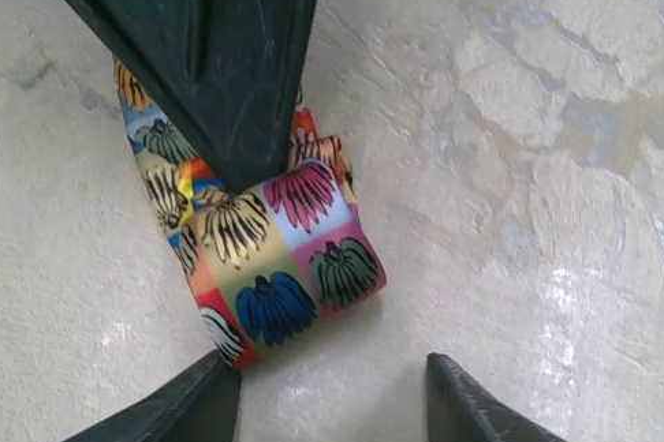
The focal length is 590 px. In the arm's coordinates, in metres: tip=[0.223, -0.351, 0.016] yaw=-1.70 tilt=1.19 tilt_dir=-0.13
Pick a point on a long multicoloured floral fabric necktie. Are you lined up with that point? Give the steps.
Long multicoloured floral fabric necktie: at (269, 244)
Spot straight below the gripper: (331, 371)
Offset right in the picture ≈ -0.013 m
Offset up in the picture ≈ 0.023 m
Picture right, in the arm's axes = (cos(yaw), sin(yaw)) = (cos(-1.70), sin(-1.70)) = (-0.129, -0.992)
Picture up, in the arm's axes = (-sin(yaw), cos(yaw)) = (0.992, -0.129)
Move = offset right × picture right + offset up × picture up = -0.013 × (-0.129, -0.992) + 0.023 × (0.992, -0.129) = (0.024, 0.010) m
Goal = tip + move = (0.223, -0.351) + (0.024, 0.010) = (0.247, -0.341) m
Distance to move = √(0.024² + 0.010²) = 0.026 m
Lined up (within 0.02 m)? 0.026 ≥ 0.02, so no
